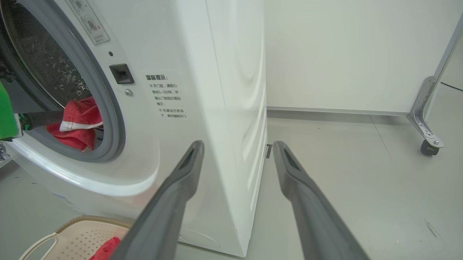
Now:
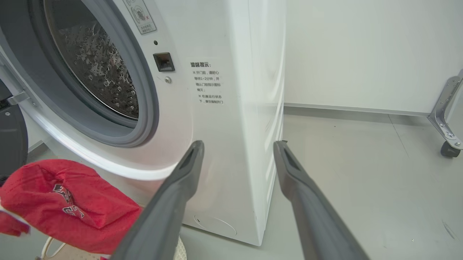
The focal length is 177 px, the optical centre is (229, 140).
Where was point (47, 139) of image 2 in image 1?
[15, 156]
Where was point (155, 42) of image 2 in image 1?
[110, 53]
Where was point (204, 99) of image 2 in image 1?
[165, 114]
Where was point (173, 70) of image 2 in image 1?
[132, 82]
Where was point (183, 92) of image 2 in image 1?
[146, 105]
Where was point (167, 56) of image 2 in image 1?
[124, 68]
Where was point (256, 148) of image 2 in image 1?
[231, 159]
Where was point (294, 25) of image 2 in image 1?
[273, 30]
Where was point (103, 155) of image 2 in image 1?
[74, 171]
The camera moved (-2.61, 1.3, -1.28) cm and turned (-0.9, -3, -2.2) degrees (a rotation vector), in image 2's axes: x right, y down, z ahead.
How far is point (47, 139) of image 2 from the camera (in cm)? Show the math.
In image 1: (15, 156)
Lens distortion: too large to triangulate
Depth ≈ 43.7 cm
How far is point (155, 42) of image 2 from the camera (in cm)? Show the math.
In image 1: (110, 53)
Lens distortion: small
With the camera's turn undone = (110, 53) rotated by (0.9, 3, 2.2) degrees = (125, 48)
Parallax in x = 125 − 155 = -30 px
Pixels from centre = 125 − 229 = -104 px
Depth = (focal length × move right − pixels from centre × move ahead) / parallax = (177 × (-2.61) − (-104) × (-1.28)) / (-30) = (-461.97 − 133.12) / (-30) = -595.09 / (-30) = 19.8 cm
